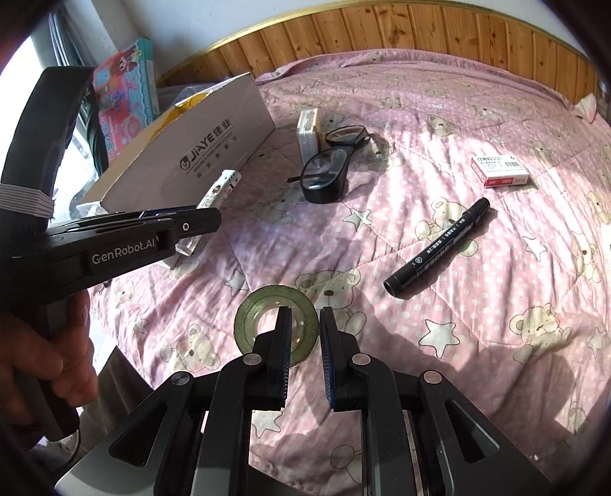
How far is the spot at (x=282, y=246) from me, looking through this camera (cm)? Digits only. 22.1
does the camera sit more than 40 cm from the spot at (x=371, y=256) nope
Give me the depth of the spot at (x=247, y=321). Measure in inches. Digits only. 5.3
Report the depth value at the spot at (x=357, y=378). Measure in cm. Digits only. 7.2
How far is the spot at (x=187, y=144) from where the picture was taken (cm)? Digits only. 23.8
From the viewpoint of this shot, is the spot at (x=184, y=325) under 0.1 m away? nope
